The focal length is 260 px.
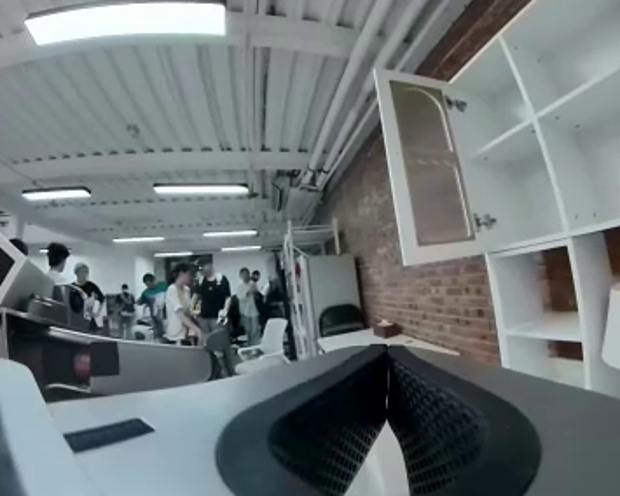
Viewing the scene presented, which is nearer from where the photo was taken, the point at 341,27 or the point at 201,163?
the point at 341,27

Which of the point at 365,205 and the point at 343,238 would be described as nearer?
the point at 365,205

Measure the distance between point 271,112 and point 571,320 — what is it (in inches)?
110.85

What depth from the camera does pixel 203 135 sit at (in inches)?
113.55

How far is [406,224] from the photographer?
663 millimetres

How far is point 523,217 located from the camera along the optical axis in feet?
2.314

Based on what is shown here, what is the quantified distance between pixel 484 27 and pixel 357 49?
72.8cm

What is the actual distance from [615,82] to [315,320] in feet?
8.632

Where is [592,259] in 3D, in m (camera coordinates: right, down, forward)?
(0.684, 0.054, 0.411)

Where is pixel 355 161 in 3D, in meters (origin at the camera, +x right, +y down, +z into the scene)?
(0.447, -0.907, 2.656)

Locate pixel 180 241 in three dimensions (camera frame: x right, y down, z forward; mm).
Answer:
(-2321, -75, 4837)

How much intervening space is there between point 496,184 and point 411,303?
3.972 feet

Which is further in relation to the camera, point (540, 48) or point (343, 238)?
point (343, 238)

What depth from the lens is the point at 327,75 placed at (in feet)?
6.445

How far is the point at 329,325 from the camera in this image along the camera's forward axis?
2.561 m

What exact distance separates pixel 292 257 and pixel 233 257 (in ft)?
5.567

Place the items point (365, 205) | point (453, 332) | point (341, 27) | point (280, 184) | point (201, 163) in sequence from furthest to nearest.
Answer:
point (280, 184) → point (201, 163) → point (365, 205) → point (341, 27) → point (453, 332)

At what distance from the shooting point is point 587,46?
0.345 metres

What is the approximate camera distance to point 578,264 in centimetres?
39.6

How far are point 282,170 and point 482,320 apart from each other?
3.440m

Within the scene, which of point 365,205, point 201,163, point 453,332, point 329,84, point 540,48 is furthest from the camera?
point 201,163

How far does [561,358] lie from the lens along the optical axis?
0.615 metres

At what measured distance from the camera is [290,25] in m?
1.408
